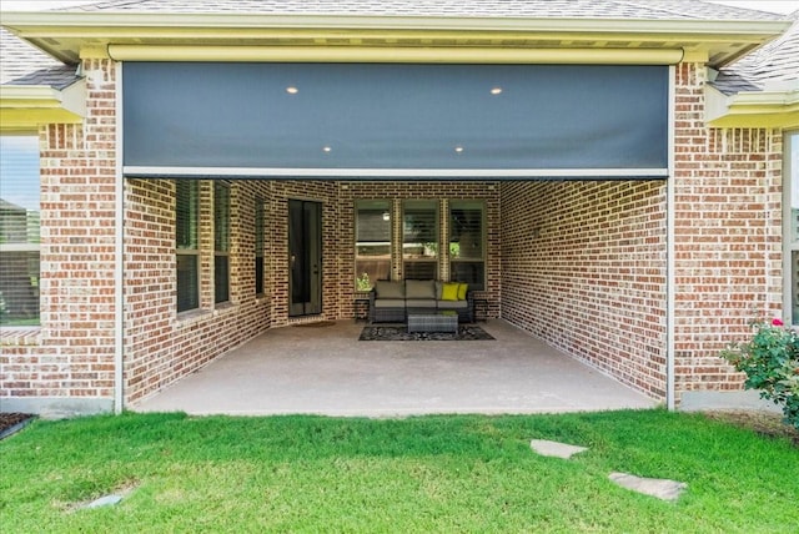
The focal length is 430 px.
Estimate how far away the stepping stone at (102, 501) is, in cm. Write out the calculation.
Edge pixels: (86, 505), (122, 498)
True span ~ 21.9 cm
Span in pixels = sqrt((122 - 86)**2 + (505 - 498)**2) = 37 px
Distance from the camera = focal length * true span / span in pixels = 430 * 21.9 / 37 = 254.5 cm
